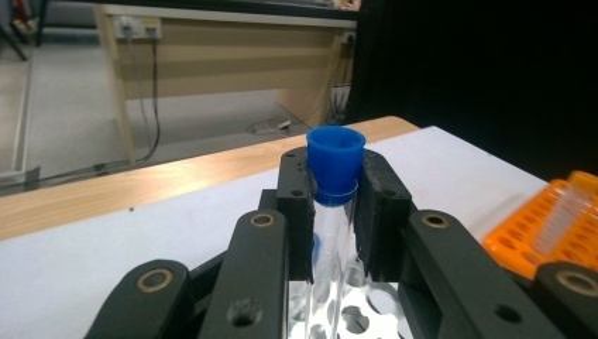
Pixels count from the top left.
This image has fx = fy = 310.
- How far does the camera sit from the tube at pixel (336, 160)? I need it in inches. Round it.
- 4 inches
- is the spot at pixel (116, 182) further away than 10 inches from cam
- Yes
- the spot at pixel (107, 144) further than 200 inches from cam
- No
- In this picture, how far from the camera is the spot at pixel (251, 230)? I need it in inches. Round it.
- 3 inches
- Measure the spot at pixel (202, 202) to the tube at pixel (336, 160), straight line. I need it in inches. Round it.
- 12 inches
